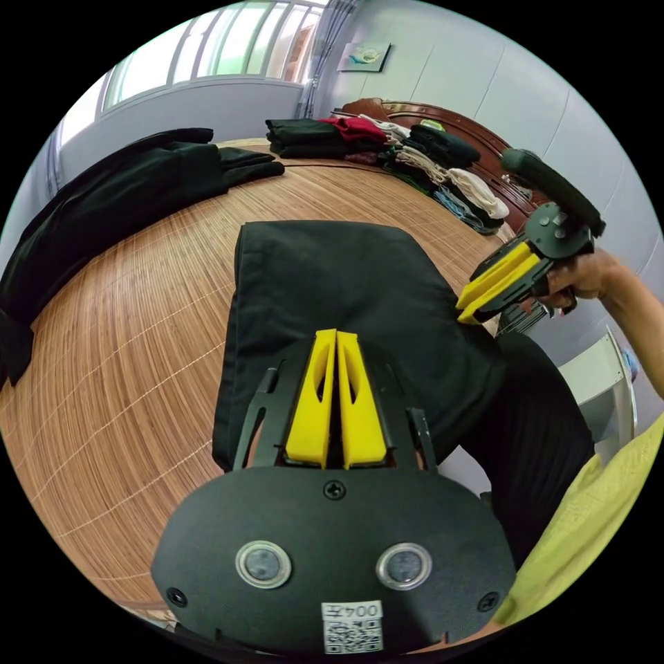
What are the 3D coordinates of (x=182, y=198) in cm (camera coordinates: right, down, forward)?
(-36.7, -33.9, 31.5)

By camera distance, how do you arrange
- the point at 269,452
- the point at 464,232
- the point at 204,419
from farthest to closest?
the point at 464,232 > the point at 204,419 > the point at 269,452

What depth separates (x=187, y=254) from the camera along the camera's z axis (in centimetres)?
26.2

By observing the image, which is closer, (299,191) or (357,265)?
(357,265)

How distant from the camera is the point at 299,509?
0.134 ft

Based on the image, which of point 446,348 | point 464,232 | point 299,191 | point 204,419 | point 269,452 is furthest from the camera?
point 464,232

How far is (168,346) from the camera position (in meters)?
0.184

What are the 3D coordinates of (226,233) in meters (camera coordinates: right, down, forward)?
(-0.202, -0.198, 0.306)

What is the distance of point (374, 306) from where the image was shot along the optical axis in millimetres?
231

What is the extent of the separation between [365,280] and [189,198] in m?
0.485

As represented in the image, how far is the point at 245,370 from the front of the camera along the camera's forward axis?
0.175m

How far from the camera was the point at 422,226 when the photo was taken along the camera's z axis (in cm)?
54.4

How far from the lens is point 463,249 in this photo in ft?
1.785

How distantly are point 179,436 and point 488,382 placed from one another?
371mm

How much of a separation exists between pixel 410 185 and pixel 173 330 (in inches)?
54.19

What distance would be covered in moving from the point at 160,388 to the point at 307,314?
0.613ft

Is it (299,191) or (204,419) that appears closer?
(204,419)

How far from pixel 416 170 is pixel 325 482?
1477 millimetres

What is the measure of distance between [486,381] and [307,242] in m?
0.312

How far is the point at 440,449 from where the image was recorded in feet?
0.536

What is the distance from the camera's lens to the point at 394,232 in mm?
328

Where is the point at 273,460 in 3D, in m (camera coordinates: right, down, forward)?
(-0.020, 0.041, 0.057)

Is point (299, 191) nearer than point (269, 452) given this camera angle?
No
